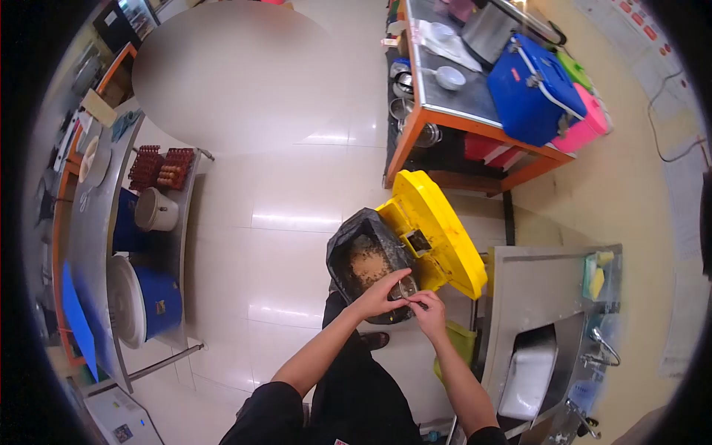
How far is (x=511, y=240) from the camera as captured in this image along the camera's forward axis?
143.6 cm

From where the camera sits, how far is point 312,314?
124.8cm

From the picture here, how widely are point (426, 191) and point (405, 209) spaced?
14.41 inches

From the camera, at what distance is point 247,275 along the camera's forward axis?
1.23 meters

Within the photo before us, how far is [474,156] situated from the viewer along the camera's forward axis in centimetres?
137.6

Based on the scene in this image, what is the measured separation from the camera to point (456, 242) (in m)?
0.49

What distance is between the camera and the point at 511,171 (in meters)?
1.27

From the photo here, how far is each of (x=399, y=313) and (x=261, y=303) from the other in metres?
0.89

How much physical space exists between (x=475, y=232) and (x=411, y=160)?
756 millimetres

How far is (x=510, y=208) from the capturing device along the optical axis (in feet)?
4.79

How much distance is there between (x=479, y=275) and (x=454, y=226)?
136mm

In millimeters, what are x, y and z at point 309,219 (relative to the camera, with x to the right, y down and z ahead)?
(-389, -22, 1418)

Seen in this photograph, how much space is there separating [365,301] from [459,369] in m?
0.27

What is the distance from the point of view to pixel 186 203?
3.635ft

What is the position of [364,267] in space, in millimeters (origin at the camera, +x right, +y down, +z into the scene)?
(-31, 215, 1086)

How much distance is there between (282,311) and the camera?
121.8 cm

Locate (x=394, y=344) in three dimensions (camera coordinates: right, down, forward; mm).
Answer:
(153, 786, 1326)
